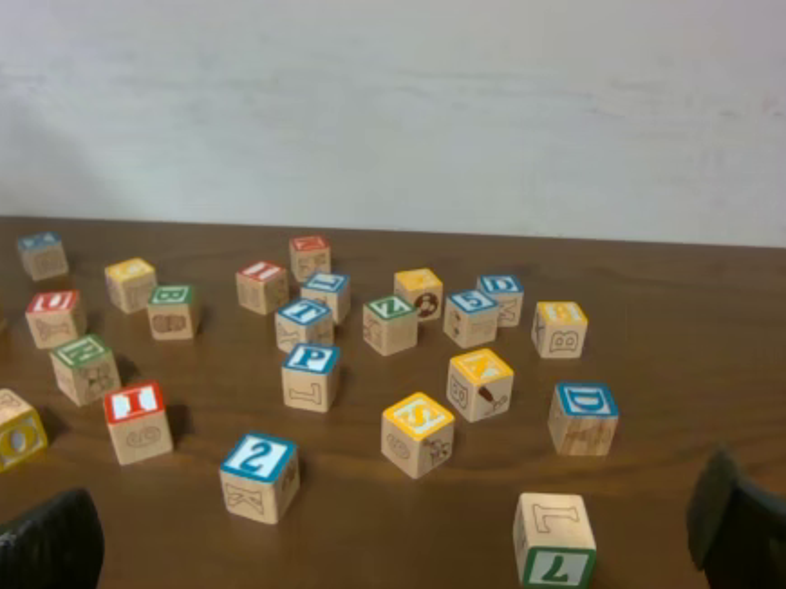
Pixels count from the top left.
**Question:** Determine whether the gripper lies to the right or left of the green-lettered cube at (552, 524) in image coordinates.
**Answer:** left

**Question:** Relative to the gripper, is the yellow-faced cube at (479, 380) positioned on the left or the right in this image?
**Answer:** right

**Question:** The yellow-faced cube at (479, 380) doesn't move. Which direction in the frame, up or down, does the green-lettered cube at (552, 524) have to travel to reach it?
**Answer:** up

